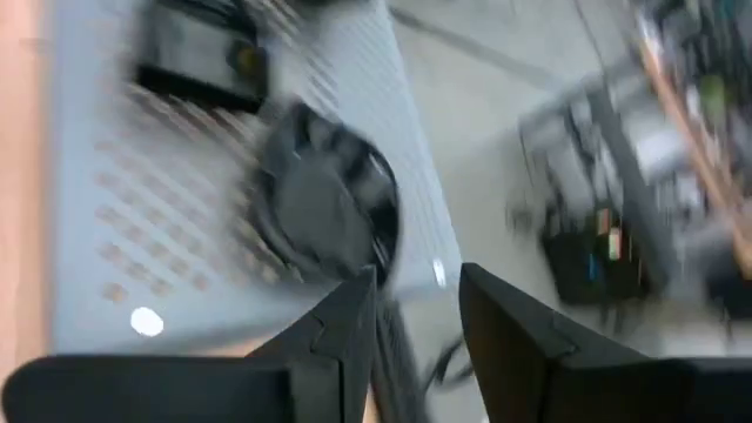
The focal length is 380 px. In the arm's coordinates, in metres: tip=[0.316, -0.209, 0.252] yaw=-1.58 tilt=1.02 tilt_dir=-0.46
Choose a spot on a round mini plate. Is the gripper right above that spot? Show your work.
Round mini plate: at (323, 206)
Spot straight below the gripper: (276, 336)
Error right in the image: about 0.005 m
Error up in the image: about 0.061 m
Image right, in the arm's axes = (cos(yaw), sin(yaw)) = (cos(-1.58), sin(-1.58)) = (-0.009, -1.000)
Image up, in the arm's axes = (-sin(yaw), cos(yaw)) = (1.000, -0.009)
Move = error right * image right + error up * image up = 0.005 * (-0.009, -1.000) + 0.061 * (1.000, -0.009) = (0.061, -0.006) m
Goal = tip + move = (0.316, -0.209) + (0.061, -0.006) = (0.377, -0.215) m
Distance to move = sqrt(0.061^2 + (-0.006)^2) = 0.061 m
Lined up (within 0.02 m)? 0.061 >= 0.02, so no
